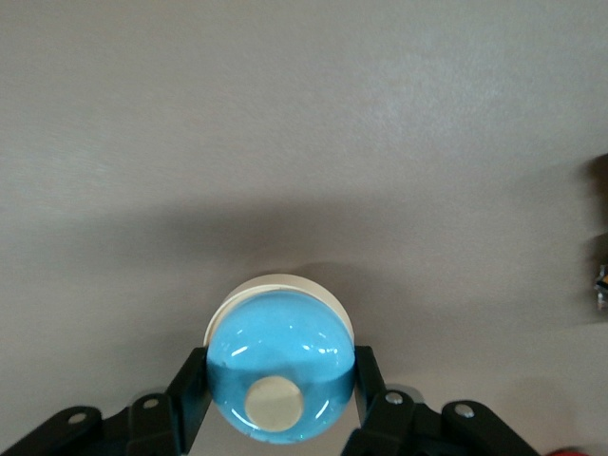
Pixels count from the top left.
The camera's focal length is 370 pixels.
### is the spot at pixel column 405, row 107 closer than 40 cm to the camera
yes

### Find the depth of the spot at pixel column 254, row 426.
12.6 cm

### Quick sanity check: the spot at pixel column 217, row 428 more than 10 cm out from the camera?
yes

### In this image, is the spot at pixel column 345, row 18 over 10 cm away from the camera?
yes

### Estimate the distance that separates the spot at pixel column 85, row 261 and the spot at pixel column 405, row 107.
17.2 cm

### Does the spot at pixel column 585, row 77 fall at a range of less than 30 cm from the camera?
yes

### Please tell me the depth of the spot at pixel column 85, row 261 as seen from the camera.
18.4 cm

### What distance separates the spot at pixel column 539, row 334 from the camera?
17.7 cm

